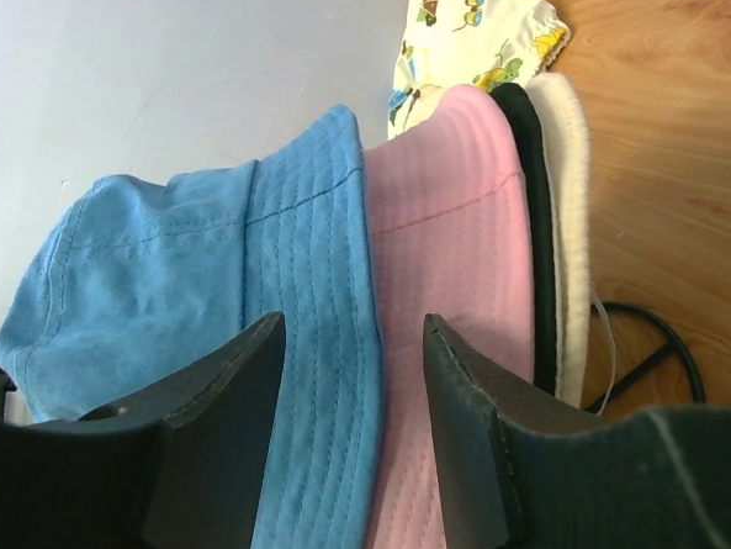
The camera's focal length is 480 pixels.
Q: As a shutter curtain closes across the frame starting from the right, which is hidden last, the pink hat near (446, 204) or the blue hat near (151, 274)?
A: The blue hat.
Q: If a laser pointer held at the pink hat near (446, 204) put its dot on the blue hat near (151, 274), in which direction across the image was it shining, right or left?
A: Left.
